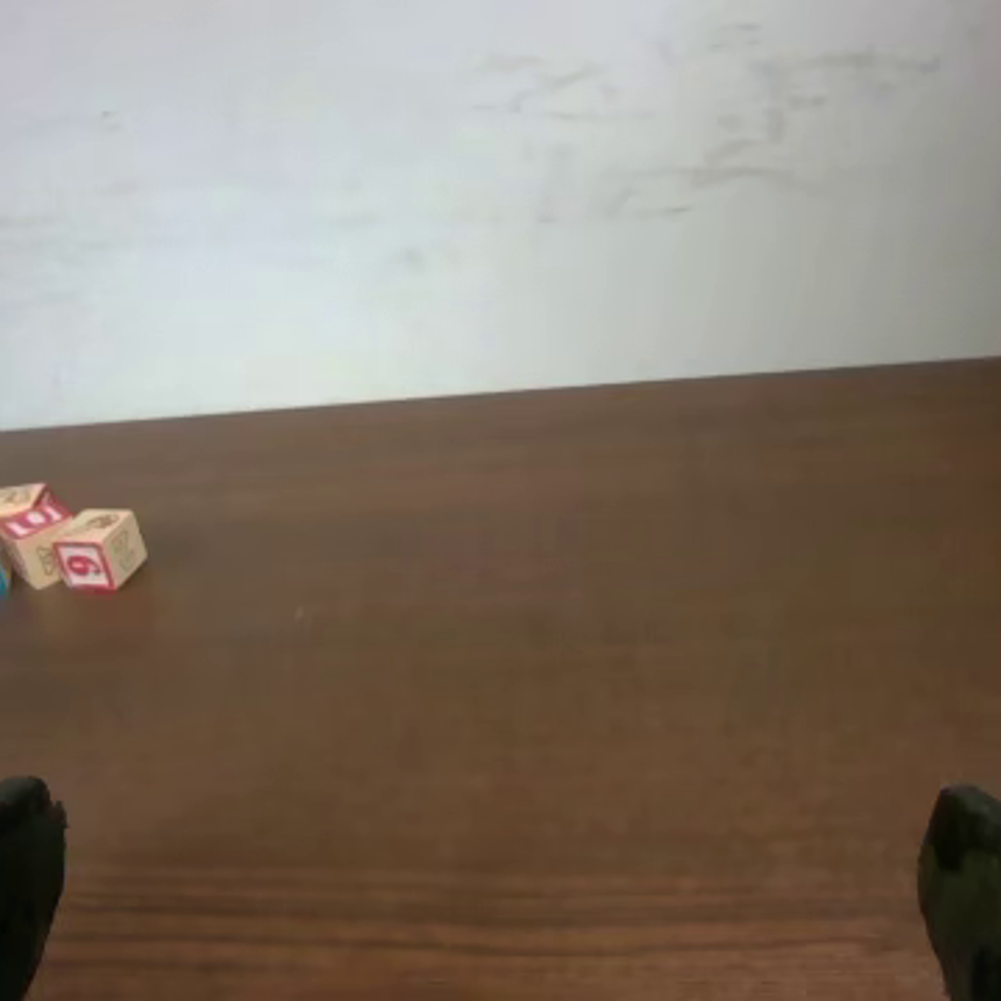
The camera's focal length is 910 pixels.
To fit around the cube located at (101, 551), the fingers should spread 1.6 inches.
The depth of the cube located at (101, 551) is 17.5 inches.
